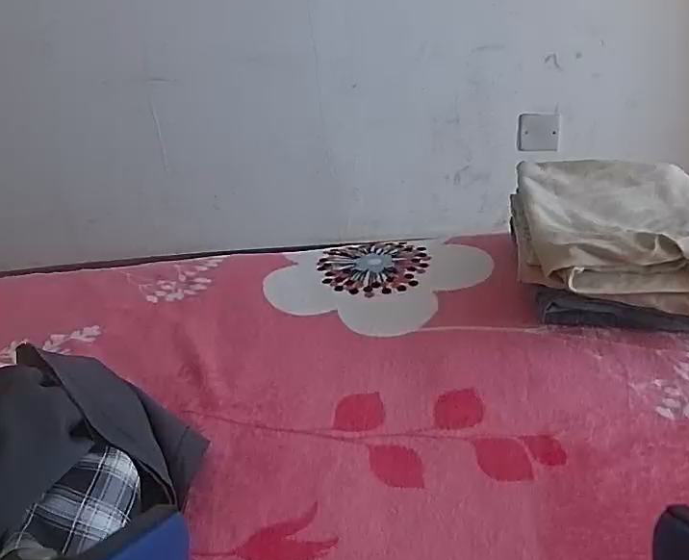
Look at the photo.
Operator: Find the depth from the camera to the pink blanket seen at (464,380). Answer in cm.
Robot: 59.5
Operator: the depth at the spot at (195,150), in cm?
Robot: 164.4
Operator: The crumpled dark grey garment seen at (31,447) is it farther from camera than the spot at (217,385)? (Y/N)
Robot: N
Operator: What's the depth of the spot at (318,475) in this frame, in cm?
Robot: 56.5
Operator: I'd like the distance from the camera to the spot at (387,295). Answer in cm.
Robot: 72.4
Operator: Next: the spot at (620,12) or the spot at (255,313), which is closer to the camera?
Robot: spot at (255,313)
